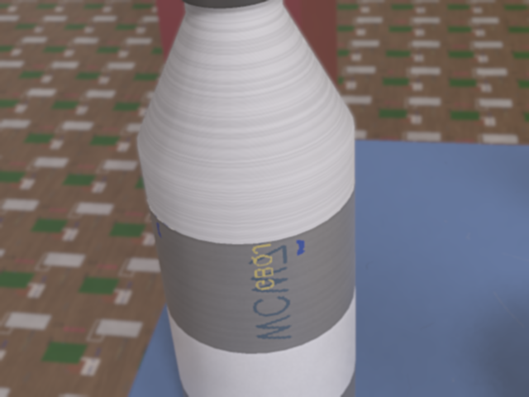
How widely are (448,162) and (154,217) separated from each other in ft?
0.820

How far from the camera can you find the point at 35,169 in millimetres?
1984

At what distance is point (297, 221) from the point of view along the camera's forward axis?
0.706 ft

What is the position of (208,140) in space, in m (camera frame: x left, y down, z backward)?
(0.015, -0.015, -0.205)

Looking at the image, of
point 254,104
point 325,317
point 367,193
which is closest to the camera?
point 254,104

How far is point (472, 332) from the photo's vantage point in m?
0.332

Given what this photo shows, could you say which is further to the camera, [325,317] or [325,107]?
[325,317]

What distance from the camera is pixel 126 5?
2.879m

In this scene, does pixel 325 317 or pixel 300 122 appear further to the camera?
pixel 325 317

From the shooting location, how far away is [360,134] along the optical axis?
201.9cm

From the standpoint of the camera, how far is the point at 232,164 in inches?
8.05

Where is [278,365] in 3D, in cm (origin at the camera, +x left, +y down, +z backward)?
(-0.4, 5.1, -24.3)

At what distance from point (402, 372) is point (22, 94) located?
2.195 m

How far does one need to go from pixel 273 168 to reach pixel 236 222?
0.061 feet

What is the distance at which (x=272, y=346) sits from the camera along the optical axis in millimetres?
239

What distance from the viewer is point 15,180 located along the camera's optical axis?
1.949m

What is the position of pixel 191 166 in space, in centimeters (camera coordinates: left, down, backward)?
(1.9, -0.8, -20.8)

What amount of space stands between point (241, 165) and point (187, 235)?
2.9 centimetres

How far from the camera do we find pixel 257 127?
203 millimetres

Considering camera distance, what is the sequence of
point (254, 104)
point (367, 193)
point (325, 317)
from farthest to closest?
1. point (367, 193)
2. point (325, 317)
3. point (254, 104)

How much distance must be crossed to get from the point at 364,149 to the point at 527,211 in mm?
101

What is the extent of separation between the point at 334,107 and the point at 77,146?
75.54 inches
